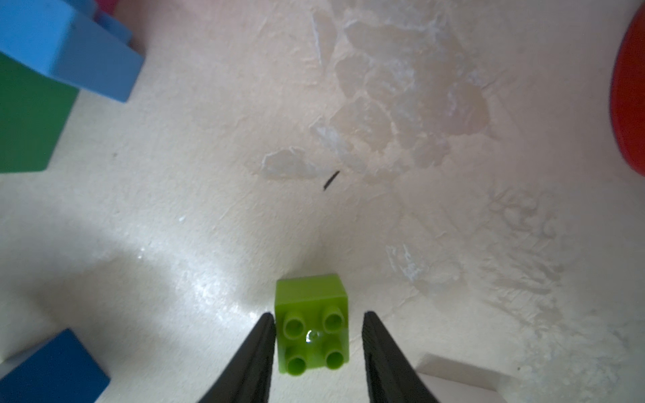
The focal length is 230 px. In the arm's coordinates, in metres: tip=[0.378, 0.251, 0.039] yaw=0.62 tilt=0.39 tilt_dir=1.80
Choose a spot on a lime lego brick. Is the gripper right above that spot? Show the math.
Lime lego brick: at (311, 324)
Going straight down, the gripper lands at: (320, 328)
Offset right in the picture ≈ -0.004 m
Offset up in the picture ≈ 0.003 m
Picture right, in the arm's axes = (cos(yaw), sin(yaw)) = (cos(0.62), sin(0.62)) = (0.814, 0.581)
Picture up, in the arm's axes = (-sin(yaw), cos(yaw)) = (-0.581, 0.814)
Move = offset right × picture right + offset up × picture up = -0.004 × (0.814, 0.581) + 0.003 × (-0.581, 0.814) = (-0.005, 0.000) m
Target = tip + move = (0.378, 0.251) + (-0.005, 0.000) = (0.373, 0.251) m
Distance to move = √((-0.005)² + 0.000²) = 0.005 m
Lined up (within 0.02 m)? 0.005 < 0.02, so yes
